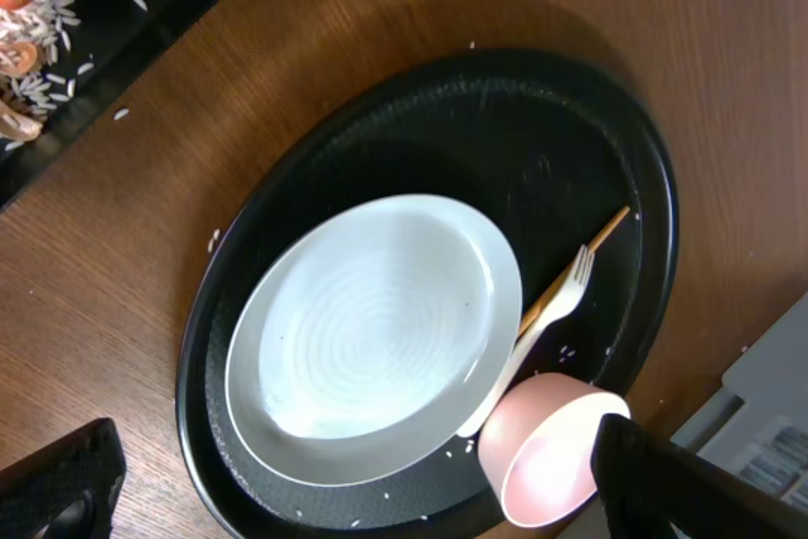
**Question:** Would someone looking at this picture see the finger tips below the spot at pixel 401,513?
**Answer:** no

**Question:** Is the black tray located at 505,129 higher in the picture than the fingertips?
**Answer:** yes

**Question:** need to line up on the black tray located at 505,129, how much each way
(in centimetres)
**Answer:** right by 8.1 cm, up by 2.3 cm

